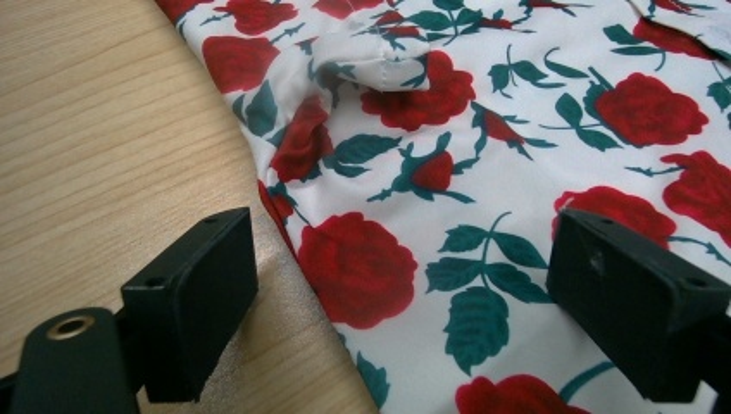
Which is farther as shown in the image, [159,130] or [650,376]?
[159,130]

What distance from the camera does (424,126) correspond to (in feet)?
0.413

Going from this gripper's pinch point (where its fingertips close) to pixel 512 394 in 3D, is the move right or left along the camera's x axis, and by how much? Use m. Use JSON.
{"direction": "right", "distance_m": 0.023}

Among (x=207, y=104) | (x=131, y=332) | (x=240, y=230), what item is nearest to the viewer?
(x=131, y=332)

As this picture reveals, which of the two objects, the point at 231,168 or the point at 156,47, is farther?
the point at 156,47

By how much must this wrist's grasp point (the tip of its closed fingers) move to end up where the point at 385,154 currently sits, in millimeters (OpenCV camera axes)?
(-3, -25, 7)

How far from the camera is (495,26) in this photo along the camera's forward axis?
0.153 meters

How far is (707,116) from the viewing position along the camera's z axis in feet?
0.433

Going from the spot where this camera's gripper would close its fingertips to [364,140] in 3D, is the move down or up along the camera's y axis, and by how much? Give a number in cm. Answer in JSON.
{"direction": "up", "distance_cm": 3.0}

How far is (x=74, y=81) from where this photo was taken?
138 millimetres

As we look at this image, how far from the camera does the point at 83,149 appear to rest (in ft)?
0.407

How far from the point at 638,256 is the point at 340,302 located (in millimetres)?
63

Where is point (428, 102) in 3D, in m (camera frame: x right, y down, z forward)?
(0.022, -0.037, 0.130)

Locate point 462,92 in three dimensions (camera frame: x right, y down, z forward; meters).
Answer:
(0.035, -0.042, 0.134)

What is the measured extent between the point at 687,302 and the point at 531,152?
0.072 metres

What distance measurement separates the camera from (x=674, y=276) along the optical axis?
0.062 meters

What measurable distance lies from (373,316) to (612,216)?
0.073 m

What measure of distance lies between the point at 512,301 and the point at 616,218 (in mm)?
40

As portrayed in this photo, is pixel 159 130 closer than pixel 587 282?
No

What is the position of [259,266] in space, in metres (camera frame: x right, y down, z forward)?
(-0.030, 0.017, 0.106)

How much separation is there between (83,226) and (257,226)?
5.2 centimetres

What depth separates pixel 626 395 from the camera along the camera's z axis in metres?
0.080

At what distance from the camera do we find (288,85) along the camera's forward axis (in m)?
0.115

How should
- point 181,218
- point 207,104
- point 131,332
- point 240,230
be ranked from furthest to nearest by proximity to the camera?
1. point 207,104
2. point 181,218
3. point 240,230
4. point 131,332

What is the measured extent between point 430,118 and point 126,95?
11.0cm

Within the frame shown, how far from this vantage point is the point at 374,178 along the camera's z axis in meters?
0.115

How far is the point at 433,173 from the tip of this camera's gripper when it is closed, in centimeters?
2.2
